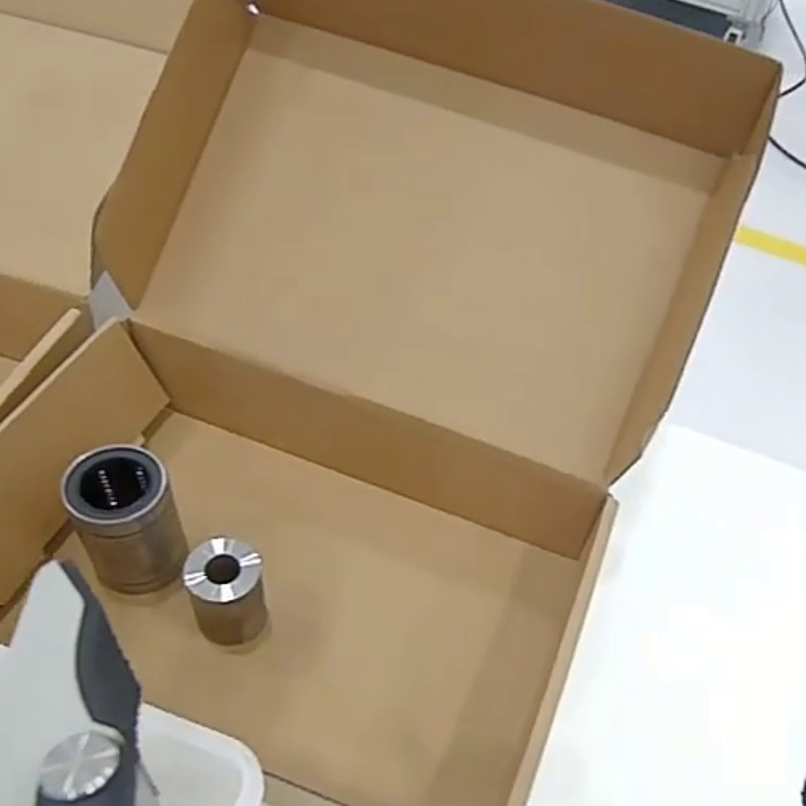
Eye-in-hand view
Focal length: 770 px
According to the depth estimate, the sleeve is thirty-eight centimetres from the camera.
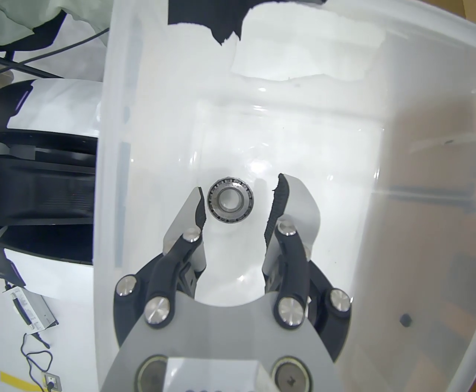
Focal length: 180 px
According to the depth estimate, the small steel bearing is fifteen centimetres from the camera.
